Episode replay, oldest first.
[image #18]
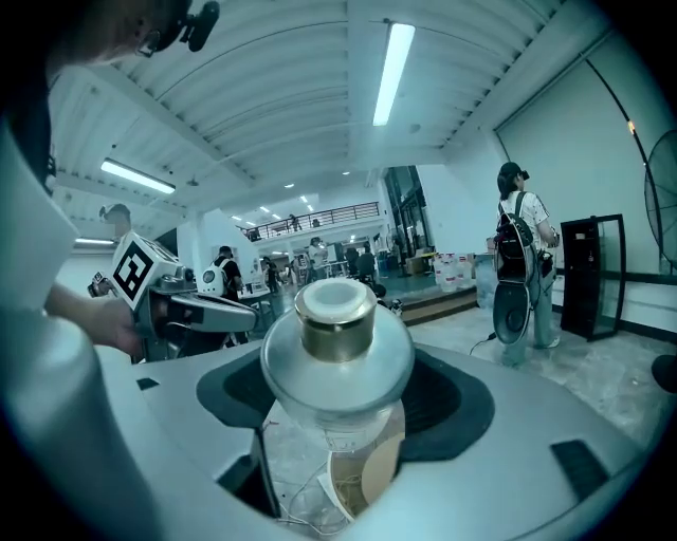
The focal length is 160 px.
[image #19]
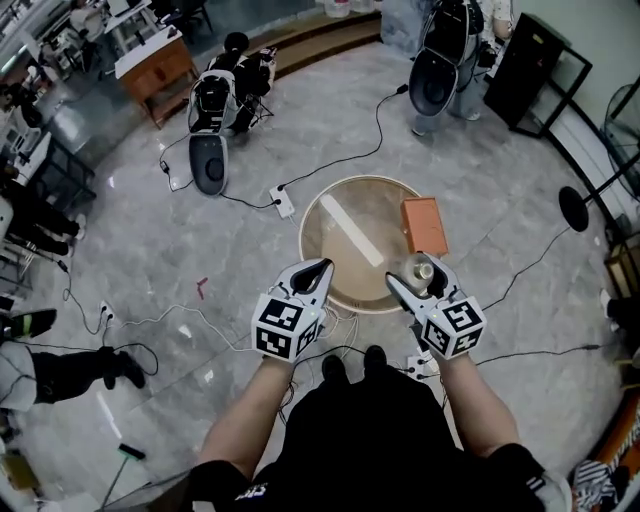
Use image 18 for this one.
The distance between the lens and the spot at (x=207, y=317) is 0.15 m.
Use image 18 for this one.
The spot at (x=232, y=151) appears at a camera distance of 1.77 m.
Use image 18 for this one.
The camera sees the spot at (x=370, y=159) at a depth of 2.56 m.
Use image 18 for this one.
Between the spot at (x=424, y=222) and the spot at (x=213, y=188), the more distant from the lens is the spot at (x=424, y=222).
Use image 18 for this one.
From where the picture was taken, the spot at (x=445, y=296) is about 2.32 m away.
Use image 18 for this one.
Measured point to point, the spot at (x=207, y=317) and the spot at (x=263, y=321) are 2.84 m apart.
